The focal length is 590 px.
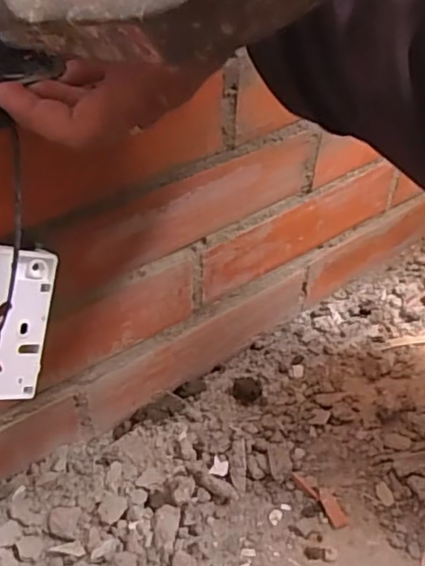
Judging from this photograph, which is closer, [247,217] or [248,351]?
[247,217]

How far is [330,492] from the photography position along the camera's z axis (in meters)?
0.448

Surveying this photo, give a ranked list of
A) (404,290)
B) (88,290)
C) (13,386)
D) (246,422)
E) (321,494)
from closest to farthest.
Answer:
(13,386)
(88,290)
(321,494)
(246,422)
(404,290)

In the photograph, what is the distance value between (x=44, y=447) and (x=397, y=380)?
1.018 feet

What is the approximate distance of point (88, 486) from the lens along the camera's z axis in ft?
1.416

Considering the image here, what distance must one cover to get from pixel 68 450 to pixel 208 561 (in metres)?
0.141

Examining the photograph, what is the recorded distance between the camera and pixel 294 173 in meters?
0.481

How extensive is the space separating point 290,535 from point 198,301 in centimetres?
19.1

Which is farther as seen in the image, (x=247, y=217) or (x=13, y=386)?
(x=247, y=217)

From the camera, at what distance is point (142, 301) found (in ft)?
1.448

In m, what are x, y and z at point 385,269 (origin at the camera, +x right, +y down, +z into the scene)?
(0.187, -0.013, 0.663)

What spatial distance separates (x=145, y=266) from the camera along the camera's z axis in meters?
0.428

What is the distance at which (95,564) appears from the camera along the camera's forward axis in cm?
39.1

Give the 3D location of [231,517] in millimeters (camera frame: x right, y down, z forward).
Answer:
(14, 172, 428)

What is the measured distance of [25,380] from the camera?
0.336 metres

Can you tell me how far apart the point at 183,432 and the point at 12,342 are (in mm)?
201

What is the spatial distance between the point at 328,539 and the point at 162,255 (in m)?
0.236

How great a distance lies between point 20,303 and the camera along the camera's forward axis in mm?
321

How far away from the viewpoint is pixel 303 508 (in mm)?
438

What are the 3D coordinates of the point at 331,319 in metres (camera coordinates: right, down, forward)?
(0.114, 0.037, 0.583)

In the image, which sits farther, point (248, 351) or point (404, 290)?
point (404, 290)

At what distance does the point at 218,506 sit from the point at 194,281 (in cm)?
17.1

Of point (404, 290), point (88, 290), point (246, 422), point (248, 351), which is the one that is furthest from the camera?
point (404, 290)
